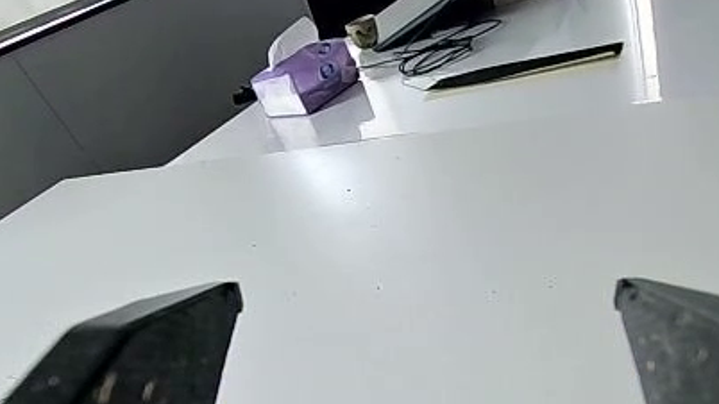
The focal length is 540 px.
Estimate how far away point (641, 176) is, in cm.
35.5
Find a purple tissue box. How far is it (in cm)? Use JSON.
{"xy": [308, 77], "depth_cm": 73.3}
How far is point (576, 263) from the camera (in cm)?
30.8
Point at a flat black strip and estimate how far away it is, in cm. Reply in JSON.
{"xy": [524, 65], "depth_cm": 59.6}
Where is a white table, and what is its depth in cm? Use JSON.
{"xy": [474, 217], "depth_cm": 38.5}
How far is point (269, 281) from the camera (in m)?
0.409
